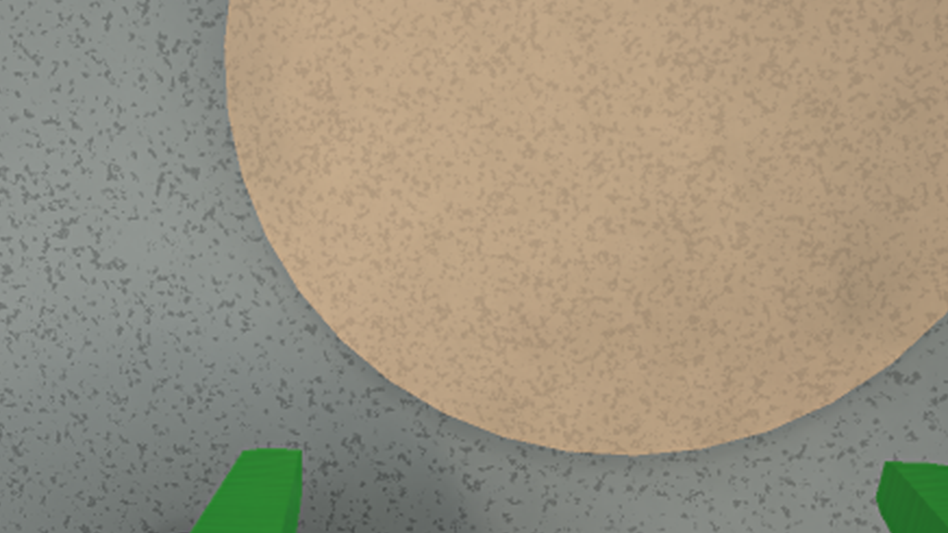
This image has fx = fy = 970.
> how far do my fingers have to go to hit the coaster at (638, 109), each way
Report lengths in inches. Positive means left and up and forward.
-0.3, 1.3, 1.0
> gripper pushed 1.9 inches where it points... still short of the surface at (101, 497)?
no
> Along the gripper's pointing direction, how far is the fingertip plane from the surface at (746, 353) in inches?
0.7
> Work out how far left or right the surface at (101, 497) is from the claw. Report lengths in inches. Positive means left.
2.6
